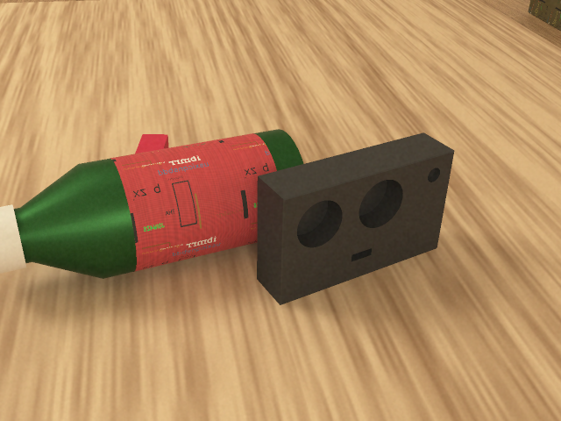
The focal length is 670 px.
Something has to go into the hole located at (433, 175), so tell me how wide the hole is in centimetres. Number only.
0.8

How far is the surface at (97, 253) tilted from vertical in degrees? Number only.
0

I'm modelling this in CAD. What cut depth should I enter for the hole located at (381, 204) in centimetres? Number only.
1.2

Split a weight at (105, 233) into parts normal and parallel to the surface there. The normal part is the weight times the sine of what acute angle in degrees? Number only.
18

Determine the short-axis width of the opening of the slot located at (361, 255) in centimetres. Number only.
0.4

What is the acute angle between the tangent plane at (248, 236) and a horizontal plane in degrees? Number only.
66

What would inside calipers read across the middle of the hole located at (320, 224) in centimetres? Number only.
2.5

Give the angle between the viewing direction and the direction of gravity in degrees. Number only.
58

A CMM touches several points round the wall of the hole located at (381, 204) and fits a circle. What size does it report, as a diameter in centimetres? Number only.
2.6

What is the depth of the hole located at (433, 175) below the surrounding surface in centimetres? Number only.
0.4

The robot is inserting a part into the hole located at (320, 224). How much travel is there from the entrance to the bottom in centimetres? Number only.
1.2

